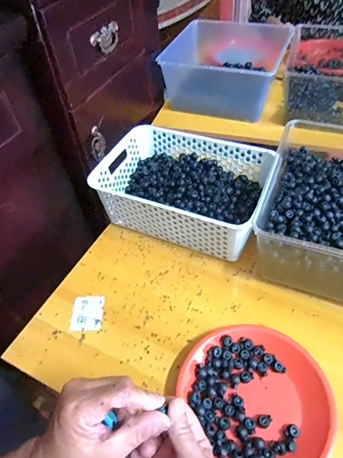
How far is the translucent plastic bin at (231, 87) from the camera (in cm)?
95.5
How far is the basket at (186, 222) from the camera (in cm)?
65.5
